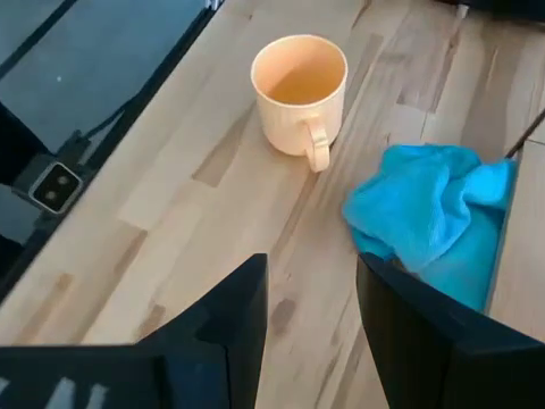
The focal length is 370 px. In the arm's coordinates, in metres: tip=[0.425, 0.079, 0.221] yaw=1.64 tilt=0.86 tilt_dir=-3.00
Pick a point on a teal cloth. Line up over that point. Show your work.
Teal cloth: pixel (434, 222)
Spot straight below the gripper: (316, 354)
Error right in the image ≈ 0.101 m
Error up in the image ≈ 0.095 m
Image right, in the arm's axes = (cos(yaw), sin(yaw)) = (cos(1.64), sin(1.64)) = (-0.069, 0.998)
Image up, in the arm's axes = (-sin(yaw), cos(yaw)) = (-0.998, -0.069)
Move = error right × image right + error up × image up = 0.101 × (-0.069, 0.998) + 0.095 × (-0.998, -0.069) = (-0.102, 0.094) m
Target = tip + move = (0.425, 0.079) + (-0.102, 0.094) = (0.323, 0.173) m
Length of the move = √((-0.102)² + 0.094²) = 0.139 m
Lined up to begin with (within 0.02 m)? 0.139 ≥ 0.02, so no
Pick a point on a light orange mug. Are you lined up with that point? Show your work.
Light orange mug: pixel (300, 84)
Spot straight below the gripper: (316, 354)
Error right in the image ≈ -0.006 m
Error up in the image ≈ 0.248 m
Image right, in the arm's axes = (cos(yaw), sin(yaw)) = (cos(1.64), sin(1.64)) = (-0.069, 0.998)
Image up, in the arm's axes = (-sin(yaw), cos(yaw)) = (-0.998, -0.069)
Move = error right × image right + error up × image up = -0.006 × (-0.069, 0.998) + 0.248 × (-0.998, -0.069) = (-0.247, -0.023) m
Target = tip + move = (0.425, 0.079) + (-0.247, -0.023) = (0.178, 0.056) m
Length of the move = √((-0.247)² + (-0.023)²) = 0.248 m
Lined up (within 0.02 m)? 0.248 ≥ 0.02, so no
